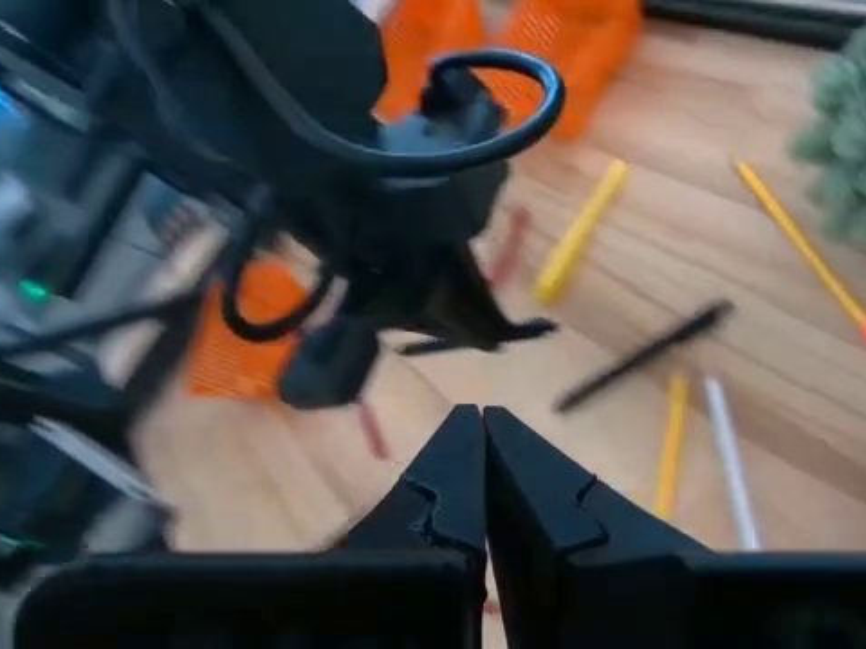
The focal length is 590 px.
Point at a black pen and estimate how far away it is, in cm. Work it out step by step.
Position in the image: (706, 321)
Endpoints: (556, 410), (731, 305)
Span in pixels = sqrt((731 - 556)^2 + (410 - 305)^2) = 204 px
Actual span: about 14.3 cm
Depth = focal length * actual span / span in pixels = 590 * 14.3 / 204 = 41.4 cm
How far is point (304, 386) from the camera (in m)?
0.244
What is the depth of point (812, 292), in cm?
37.7
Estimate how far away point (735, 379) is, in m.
0.385
